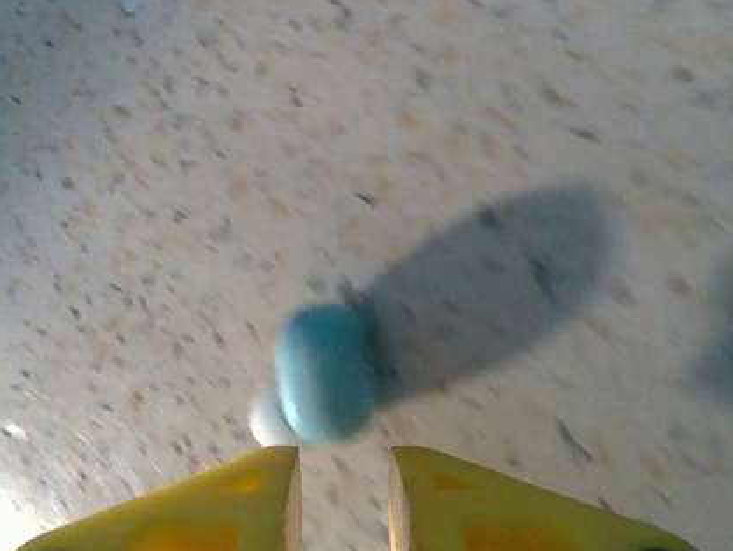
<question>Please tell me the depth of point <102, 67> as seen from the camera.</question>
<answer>Depth: 13 centimeters.</answer>
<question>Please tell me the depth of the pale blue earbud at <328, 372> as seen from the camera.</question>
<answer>Depth: 10 centimeters.</answer>
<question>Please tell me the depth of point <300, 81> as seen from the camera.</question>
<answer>Depth: 11 centimeters.</answer>
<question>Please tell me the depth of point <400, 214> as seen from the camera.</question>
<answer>Depth: 11 centimeters.</answer>
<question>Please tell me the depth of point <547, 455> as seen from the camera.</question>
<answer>Depth: 10 centimeters.</answer>
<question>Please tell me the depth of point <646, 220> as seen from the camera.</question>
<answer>Depth: 9 centimeters.</answer>
